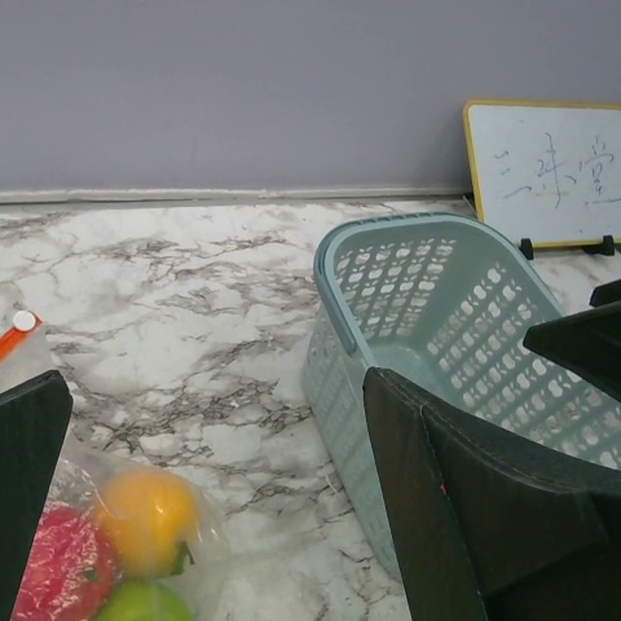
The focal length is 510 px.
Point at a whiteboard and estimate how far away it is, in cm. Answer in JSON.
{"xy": [555, 171], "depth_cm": 72.1}
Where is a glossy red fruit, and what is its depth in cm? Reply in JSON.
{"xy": [70, 575], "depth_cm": 30.2}
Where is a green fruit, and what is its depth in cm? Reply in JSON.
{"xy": [139, 600], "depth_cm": 32.8}
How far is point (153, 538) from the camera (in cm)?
34.6
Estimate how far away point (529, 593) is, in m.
0.07
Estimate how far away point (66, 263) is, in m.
0.59
